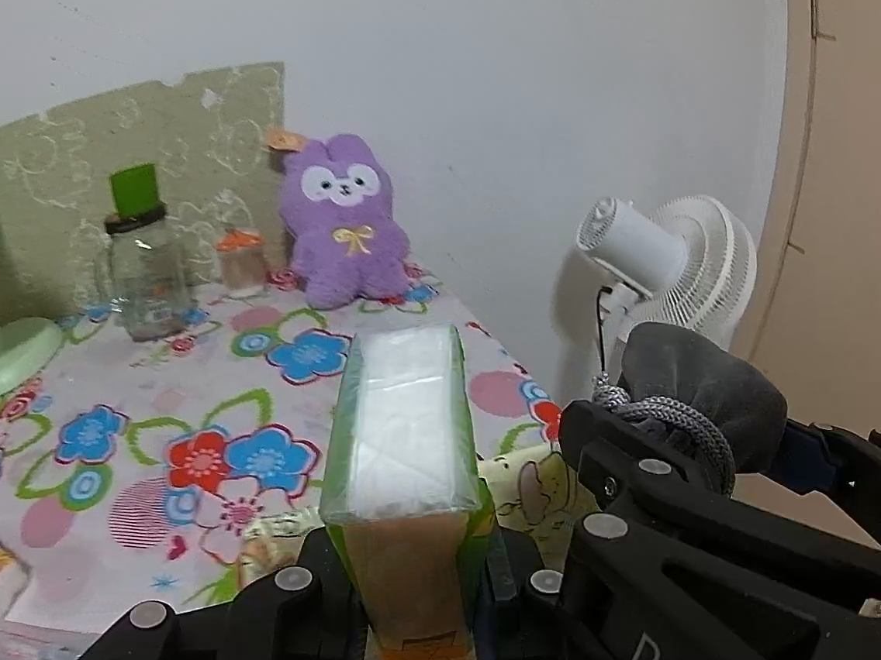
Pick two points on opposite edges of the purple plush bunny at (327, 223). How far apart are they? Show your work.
Real span ~ 11.8 cm
Edge pixels: (291, 231), (392, 210)
Span in the image = sqrt((392 - 291)**2 + (231 - 210)**2) = 103 px
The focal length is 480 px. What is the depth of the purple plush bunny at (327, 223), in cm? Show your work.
Distance from the camera = focal length * real span / span in the image = 480 * 11.8 / 103 = 55.0 cm
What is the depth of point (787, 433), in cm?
10.5
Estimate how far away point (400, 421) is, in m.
0.08
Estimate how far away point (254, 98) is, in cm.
49.9
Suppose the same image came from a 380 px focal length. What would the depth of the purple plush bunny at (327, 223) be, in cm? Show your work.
Distance from the camera = focal length * real span / span in the image = 380 * 11.8 / 103 = 43.5 cm
